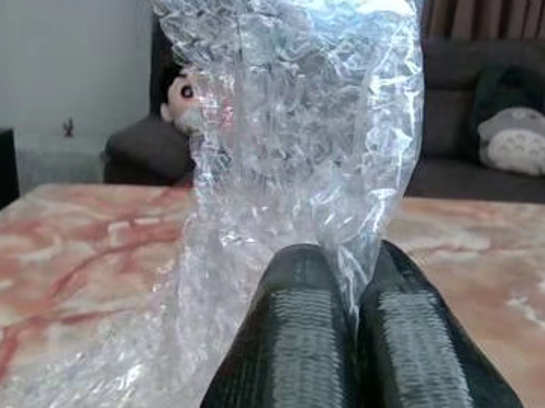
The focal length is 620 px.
Prompt: Does the camera see the surface at (221, 154) from a shorter distance than the surface at (67, 275)?
Options: Yes | No
Response: Yes

Prompt: What's the depth of the surface at (501, 287) in this frame?
Options: 88 mm | 297 mm | 162 mm | 546 mm
Response: 546 mm

Prompt: What's the distance to the surface at (529, 337) from the camera position?
Options: 213 mm | 461 mm
Response: 461 mm

Prompt: how far is it the surface at (529, 337) to the surface at (67, 275)
Options: 385 mm | 120 mm | 215 mm | 689 mm
Response: 385 mm

Prompt: How far do you reckon the surface at (277, 62) is from the surface at (409, 55)?
Options: 56 mm | 13 mm | 27 mm | 6 mm
Response: 27 mm

